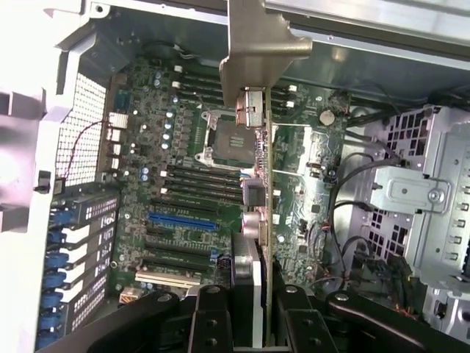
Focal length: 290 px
If someone blew on the metal bracket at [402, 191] from the side facing away from the middle of the photo, which way would it drift in the image, right or left?
Answer:
Left.
The metal bracket would linger in the frame longest under a pan in which direction, left or right?
Answer:
Right.
